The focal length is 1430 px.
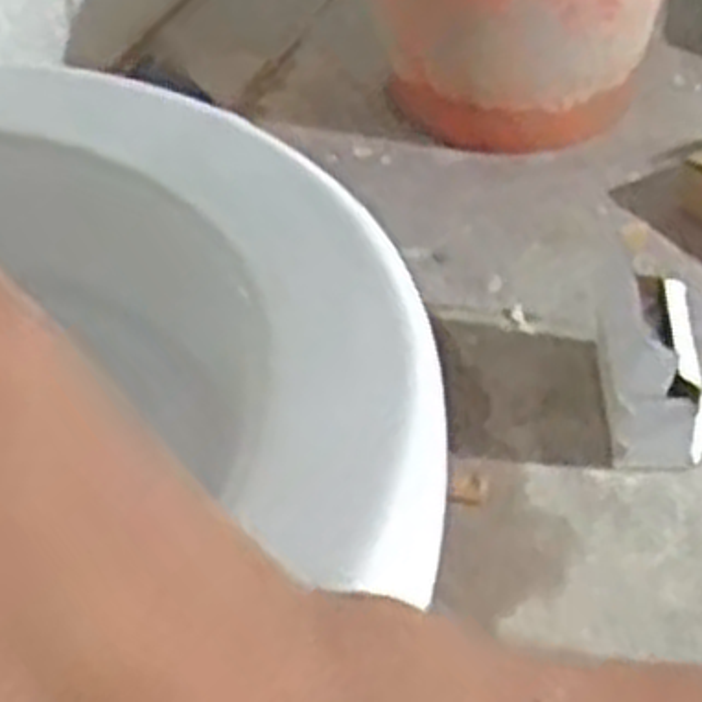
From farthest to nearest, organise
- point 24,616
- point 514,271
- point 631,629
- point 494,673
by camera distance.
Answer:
point 514,271 → point 631,629 → point 494,673 → point 24,616

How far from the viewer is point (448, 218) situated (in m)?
1.042

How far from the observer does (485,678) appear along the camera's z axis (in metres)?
0.200

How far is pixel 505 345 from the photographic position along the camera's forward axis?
94.0cm

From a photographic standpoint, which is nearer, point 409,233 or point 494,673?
point 494,673

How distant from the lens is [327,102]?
133.7 cm

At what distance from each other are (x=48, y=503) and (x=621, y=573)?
0.653m

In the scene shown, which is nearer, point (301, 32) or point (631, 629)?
point (631, 629)

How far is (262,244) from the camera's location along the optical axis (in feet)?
1.303

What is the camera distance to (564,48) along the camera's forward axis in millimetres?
1036

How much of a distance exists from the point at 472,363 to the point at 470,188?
0.650ft

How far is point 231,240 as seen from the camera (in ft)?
1.319

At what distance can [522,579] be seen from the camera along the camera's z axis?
0.794 metres

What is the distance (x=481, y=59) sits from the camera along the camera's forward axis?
105.5 centimetres

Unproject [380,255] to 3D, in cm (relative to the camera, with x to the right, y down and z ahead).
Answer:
(0.8, -2.6, 39.1)

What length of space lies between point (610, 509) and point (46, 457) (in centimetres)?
67.5

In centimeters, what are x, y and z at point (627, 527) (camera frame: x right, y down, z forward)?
(15.4, 9.9, 80.6)

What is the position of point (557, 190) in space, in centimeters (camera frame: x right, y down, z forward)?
(15.4, -11.9, 107.2)

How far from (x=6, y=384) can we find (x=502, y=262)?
85.5cm

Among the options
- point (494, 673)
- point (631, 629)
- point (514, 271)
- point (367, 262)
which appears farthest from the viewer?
point (514, 271)

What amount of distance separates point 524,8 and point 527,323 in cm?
22.2

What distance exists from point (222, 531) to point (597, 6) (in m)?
0.898

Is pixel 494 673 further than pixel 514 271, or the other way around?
pixel 514 271
